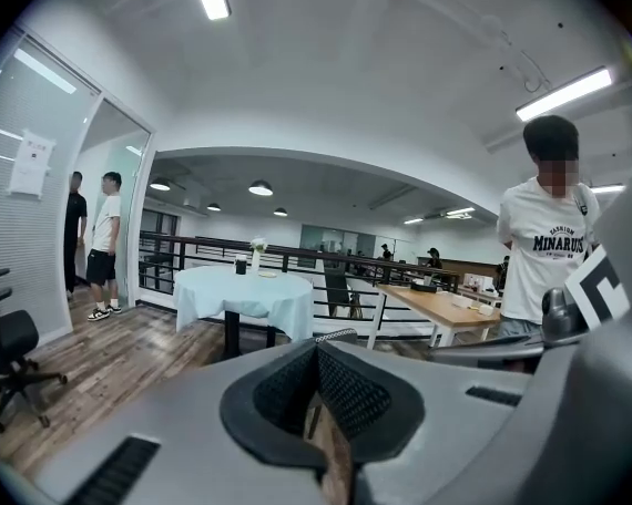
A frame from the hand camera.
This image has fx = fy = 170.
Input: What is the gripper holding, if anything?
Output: The gripper does not appear to be holding anything.
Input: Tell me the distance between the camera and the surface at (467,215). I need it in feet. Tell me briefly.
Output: About 14.1 feet from the camera.
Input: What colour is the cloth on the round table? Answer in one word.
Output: Blue
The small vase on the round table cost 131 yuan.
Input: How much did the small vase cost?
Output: The small vase cost 131 yuan.
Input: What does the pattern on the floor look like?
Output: Wood-grain planks
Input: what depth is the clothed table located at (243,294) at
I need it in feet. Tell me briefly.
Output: About 2.7 feet.
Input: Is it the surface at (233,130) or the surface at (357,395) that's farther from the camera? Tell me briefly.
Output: Farther: the surface at (233,130)
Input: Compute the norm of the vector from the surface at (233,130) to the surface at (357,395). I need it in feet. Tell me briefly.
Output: I get 8.4 feet.
